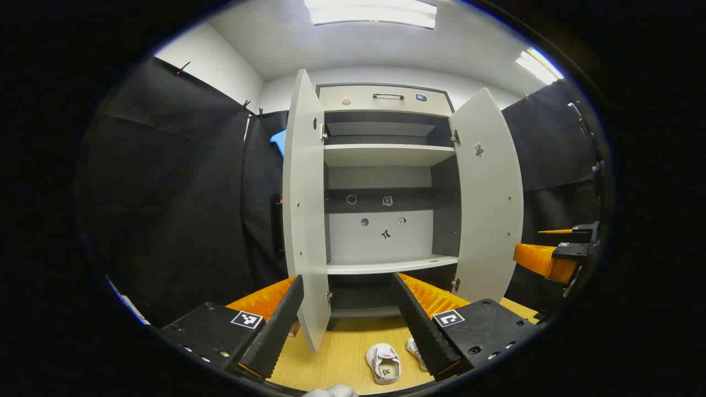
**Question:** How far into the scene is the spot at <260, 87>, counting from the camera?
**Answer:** Around 136.7 cm

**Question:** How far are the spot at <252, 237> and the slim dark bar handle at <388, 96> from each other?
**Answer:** Around 109.9 cm

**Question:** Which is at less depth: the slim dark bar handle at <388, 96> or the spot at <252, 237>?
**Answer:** The slim dark bar handle at <388, 96>

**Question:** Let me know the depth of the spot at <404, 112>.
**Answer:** Around 55.1 cm

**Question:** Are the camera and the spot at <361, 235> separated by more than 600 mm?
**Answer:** Yep

